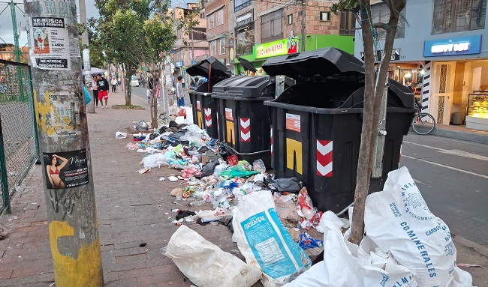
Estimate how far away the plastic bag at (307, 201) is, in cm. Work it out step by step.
Opposite edges: (301, 188), (311, 219)
Physical size ≈ 38.4 cm
Size in the image = sqrt((311 - 301)^2 + (219 - 188)^2) = 33 px
Focal length ≈ 390 px
Distance from the camera = focal length * physical size / size in the image = 390 * 38.4 / 33 = 453.8 cm
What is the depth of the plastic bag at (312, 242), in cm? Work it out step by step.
Opposite edges: (299, 234), (323, 246)
Physical size ≈ 24.9 cm
Size in the image = sqrt((323 - 299)^2 + (246 - 234)^2) = 27 px
Distance from the camera = focal length * physical size / size in the image = 390 * 24.9 / 27 = 359.7 cm
